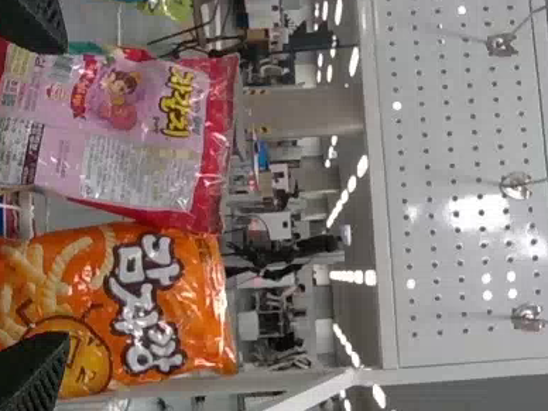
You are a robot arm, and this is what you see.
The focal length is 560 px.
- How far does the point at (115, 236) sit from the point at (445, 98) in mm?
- 326 millimetres
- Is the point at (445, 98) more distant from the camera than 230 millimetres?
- yes
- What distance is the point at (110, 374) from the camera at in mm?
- 476 millimetres
